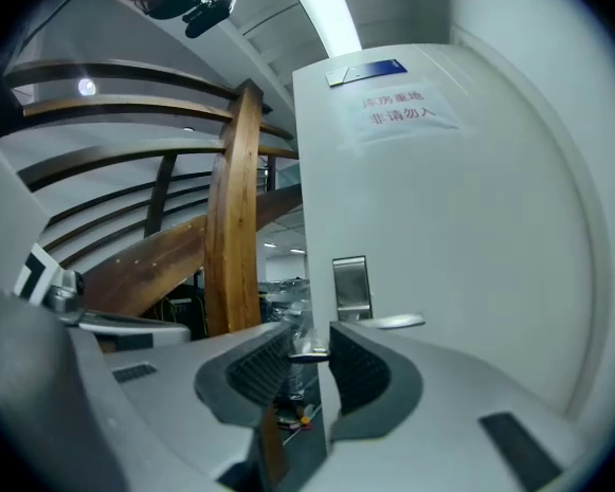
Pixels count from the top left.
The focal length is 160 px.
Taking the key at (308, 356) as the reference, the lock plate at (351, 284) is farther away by 21.2 centimeters.
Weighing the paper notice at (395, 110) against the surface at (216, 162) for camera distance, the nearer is the paper notice at (395, 110).
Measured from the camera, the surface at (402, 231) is 28.8 centimeters away.
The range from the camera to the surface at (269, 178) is 319.4 centimeters.
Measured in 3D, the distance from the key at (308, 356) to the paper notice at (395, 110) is 54.1 centimeters.
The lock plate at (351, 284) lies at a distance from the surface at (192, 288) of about 105.9 centimeters.
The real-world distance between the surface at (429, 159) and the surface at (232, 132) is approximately 77.4 centimeters.
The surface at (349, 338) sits 8.1 centimeters from the camera.
